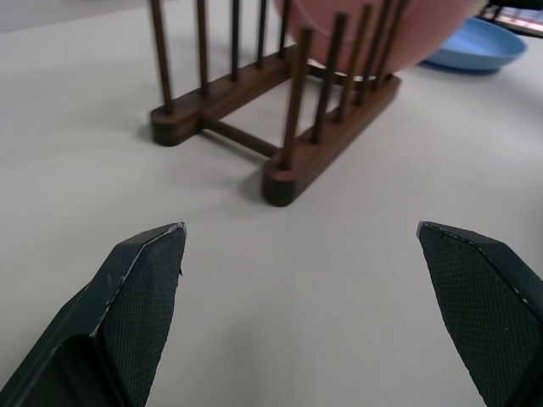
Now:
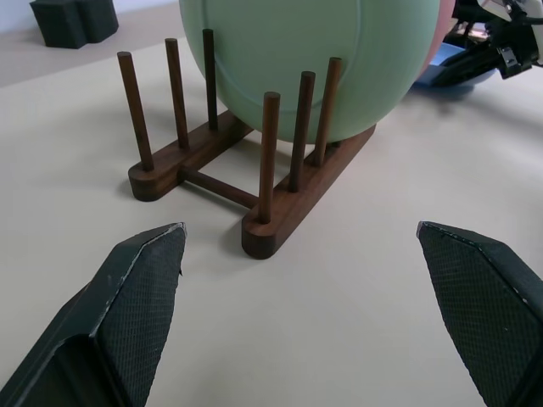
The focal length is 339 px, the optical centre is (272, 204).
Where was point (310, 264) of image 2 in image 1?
[329, 215]
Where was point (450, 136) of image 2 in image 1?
[478, 107]
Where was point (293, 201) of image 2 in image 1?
[316, 151]
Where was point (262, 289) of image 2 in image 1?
[279, 234]
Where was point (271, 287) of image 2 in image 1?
[289, 232]
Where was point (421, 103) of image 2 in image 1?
[449, 72]
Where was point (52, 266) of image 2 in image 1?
[72, 198]
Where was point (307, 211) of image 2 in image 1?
[327, 165]
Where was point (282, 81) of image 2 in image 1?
hidden
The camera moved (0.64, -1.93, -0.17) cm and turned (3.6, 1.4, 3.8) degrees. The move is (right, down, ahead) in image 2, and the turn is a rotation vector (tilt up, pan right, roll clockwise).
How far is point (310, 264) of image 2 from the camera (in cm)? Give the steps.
Same point in image 1: (329, 215)
Lens distortion: small
Without the rotation = (329, 215) rotated by (-3.6, -1.4, -3.8) degrees = (322, 233)
Parallax in y = 233 - 264 = -31 px
Pixels from centre = 233 - 204 = 29 px
Depth = (focal length × move down - pixels from centre × move ahead) / parallax = (339 × (-1.93) - 29 × (-0.17)) / (-31) = (-654.27 - (-4.93)) / (-31) = -649.34 / (-31) = 20.9 cm
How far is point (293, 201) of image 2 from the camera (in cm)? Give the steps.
Same point in image 1: (316, 151)
Lens distortion: small
Without the rotation = (316, 151) rotated by (-3.6, -1.4, -3.8) degrees = (304, 170)
Parallax in y = 170 - 201 = -31 px
Pixels from centre = 170 - 204 = -34 px
Depth = (focal length × move down - pixels from centre × move ahead) / parallax = (339 × (-1.93) - (-34) × (-0.17)) / (-31) = (-654.27 - 5.78) / (-31) = -660.05 / (-31) = 21.3 cm
